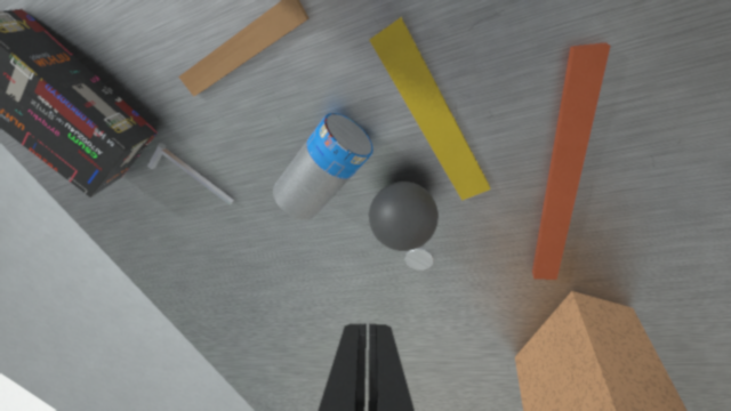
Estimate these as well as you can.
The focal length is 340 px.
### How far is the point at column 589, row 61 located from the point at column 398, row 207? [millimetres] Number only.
112

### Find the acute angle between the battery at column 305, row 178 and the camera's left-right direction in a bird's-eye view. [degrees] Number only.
52

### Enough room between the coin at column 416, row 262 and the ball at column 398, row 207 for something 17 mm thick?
Yep.

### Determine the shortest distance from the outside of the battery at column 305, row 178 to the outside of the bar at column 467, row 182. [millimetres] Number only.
28

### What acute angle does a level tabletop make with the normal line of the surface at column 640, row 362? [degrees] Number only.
0

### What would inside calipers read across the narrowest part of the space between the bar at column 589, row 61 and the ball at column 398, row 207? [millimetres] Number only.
63

